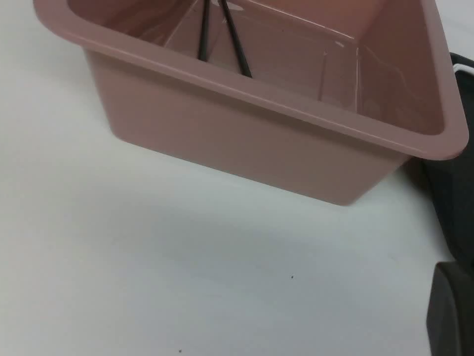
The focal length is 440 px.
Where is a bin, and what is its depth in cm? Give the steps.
Location: (248, 133)
Opposite edges: (101, 102), (460, 102)
Span in the image = 460 - 101 = 359 px
True span: about 20.1 cm
Depth = focal length * true span / span in the image = 440 * 20.1 / 359 = 24.6 cm
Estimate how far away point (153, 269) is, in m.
0.225
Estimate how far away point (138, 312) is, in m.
0.208
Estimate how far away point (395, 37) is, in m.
0.371
